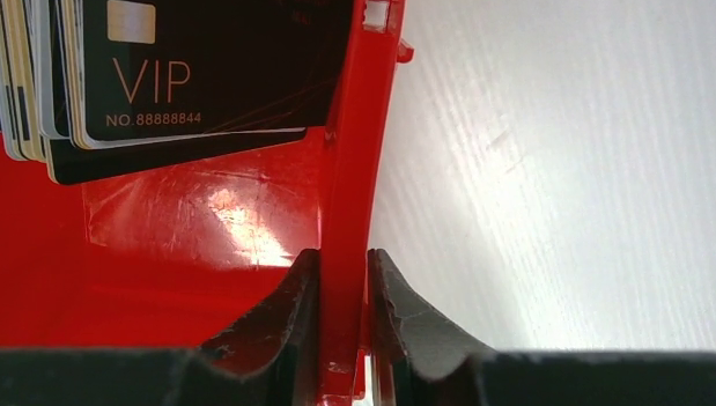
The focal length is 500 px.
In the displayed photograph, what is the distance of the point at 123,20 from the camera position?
105 millimetres

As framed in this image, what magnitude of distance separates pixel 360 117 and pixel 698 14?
0.486ft

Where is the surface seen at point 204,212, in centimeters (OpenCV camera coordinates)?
(-6.3, 0.4, 20.2)

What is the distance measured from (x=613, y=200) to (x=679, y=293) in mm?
62

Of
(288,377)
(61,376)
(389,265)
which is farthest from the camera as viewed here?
(389,265)

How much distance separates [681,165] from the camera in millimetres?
203

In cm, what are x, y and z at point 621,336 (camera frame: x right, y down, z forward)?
(12.7, 6.4, 24.1)

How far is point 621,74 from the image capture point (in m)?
0.187

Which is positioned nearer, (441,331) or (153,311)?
(441,331)

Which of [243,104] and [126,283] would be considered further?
[126,283]

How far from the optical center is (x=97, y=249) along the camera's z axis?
206 millimetres

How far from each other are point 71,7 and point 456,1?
0.124 m

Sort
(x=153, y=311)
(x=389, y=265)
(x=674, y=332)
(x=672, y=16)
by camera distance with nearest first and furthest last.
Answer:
(x=389, y=265), (x=672, y=16), (x=153, y=311), (x=674, y=332)

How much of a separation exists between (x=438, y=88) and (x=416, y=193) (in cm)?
4.4

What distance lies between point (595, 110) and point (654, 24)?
0.035m

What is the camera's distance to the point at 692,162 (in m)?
0.202

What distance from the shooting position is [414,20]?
178 millimetres

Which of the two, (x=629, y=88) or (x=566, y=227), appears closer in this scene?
(x=629, y=88)

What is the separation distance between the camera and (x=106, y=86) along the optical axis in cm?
10.9

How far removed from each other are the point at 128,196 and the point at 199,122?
0.090m

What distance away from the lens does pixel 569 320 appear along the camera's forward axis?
23.7cm

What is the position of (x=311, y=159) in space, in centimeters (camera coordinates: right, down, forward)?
(-1.8, -1.7, 19.4)

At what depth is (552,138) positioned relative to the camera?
197 mm
